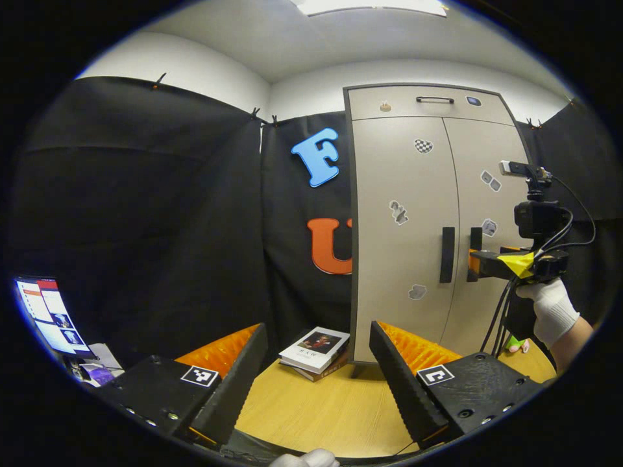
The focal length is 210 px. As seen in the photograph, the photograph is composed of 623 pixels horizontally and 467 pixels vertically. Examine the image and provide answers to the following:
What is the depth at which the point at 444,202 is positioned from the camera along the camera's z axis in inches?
16.07

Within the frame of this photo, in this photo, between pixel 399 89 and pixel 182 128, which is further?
pixel 182 128

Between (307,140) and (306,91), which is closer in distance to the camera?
(307,140)

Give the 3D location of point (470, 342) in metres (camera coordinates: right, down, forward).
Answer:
(0.447, 0.354, 0.383)

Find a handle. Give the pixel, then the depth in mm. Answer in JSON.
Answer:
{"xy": [434, 100], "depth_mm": 381}

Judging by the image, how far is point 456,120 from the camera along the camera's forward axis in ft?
1.207

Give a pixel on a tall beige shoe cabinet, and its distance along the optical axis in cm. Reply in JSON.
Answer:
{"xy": [403, 194], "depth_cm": 44.4}

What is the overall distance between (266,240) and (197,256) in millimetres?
394

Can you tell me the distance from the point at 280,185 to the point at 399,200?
73.3 cm

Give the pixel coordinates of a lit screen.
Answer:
(49, 314)

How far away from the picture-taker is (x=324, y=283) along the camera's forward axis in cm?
101.4

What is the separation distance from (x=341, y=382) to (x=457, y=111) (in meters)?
1.022

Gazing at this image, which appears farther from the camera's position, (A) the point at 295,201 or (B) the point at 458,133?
(A) the point at 295,201

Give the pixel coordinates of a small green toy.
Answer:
[513,342]

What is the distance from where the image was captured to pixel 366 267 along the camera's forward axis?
492mm

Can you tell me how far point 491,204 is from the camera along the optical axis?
360 mm

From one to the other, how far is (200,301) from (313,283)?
558 mm

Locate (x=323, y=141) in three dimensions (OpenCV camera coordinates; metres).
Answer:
(0.057, -0.547, 0.991)

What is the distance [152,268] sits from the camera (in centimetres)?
57.8

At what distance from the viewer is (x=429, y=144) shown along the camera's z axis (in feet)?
1.337

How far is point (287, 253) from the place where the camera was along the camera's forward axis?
1.052 m
